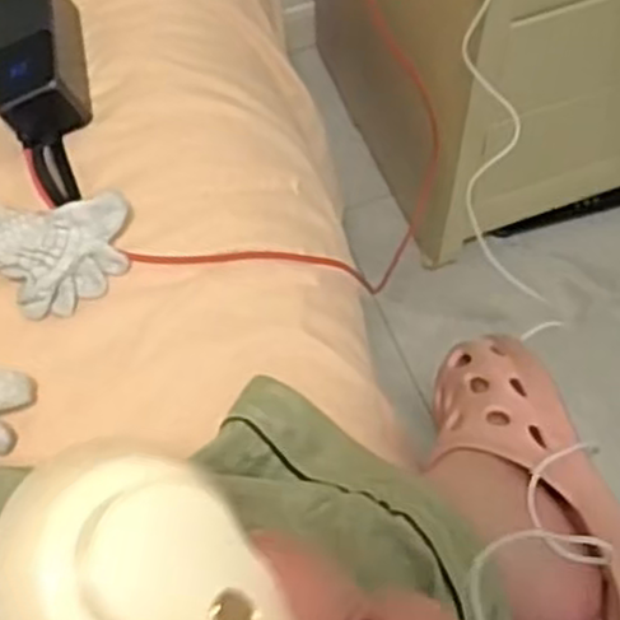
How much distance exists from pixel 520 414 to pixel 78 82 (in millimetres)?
394

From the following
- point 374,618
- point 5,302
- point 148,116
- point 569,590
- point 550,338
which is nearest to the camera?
point 374,618

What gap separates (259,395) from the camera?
558 millimetres

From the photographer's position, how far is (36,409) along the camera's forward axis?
560 mm

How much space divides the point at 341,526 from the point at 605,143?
27.97 inches

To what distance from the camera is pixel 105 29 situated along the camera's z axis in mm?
710

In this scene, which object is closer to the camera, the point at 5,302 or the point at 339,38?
the point at 5,302

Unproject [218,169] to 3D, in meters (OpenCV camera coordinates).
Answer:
(-0.065, -0.100, 0.664)

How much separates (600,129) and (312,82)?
0.44 m

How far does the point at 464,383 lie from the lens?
0.65 metres

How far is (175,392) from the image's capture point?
56.4 cm

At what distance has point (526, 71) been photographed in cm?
86.3

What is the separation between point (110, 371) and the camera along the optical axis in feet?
1.88

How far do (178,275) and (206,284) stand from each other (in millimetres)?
20

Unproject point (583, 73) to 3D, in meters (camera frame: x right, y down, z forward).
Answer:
(0.265, -0.230, 0.910)

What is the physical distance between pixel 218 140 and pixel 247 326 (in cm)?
15.5

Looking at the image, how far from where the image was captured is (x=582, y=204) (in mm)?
1176

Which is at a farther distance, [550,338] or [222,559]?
[550,338]

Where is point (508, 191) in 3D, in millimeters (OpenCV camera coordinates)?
(224, -134, 1064)

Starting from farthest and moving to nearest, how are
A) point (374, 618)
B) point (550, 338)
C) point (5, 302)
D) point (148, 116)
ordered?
point (550, 338), point (148, 116), point (5, 302), point (374, 618)

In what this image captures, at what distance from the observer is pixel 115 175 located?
64.4 centimetres

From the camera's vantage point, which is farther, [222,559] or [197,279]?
[197,279]

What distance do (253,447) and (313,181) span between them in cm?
25.8
